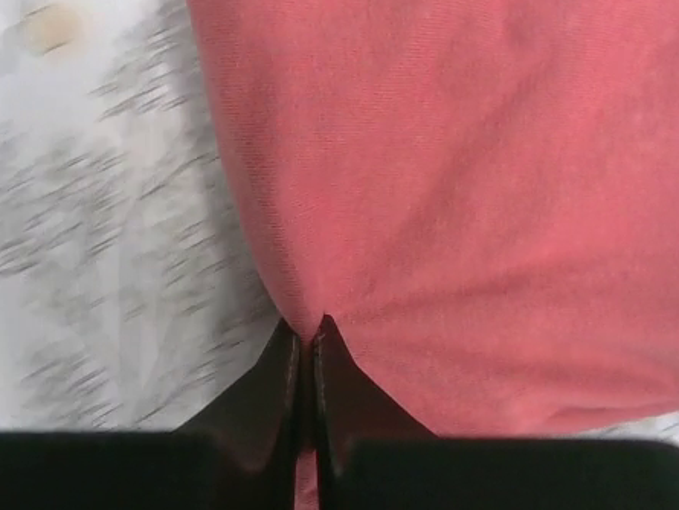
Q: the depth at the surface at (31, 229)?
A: 136 mm.
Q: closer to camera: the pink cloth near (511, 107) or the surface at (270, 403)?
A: The surface at (270, 403).
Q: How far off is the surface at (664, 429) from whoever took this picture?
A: 193 mm.
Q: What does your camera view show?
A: Dark gripper jaws are closed around the edge of a coral-pink cloth, above a white surface with blurry grey markings.
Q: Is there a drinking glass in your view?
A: No, there is no drinking glass in view.
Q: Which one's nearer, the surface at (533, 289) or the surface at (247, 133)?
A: The surface at (247, 133).
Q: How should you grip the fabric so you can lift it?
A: Pinch its edge firmly.
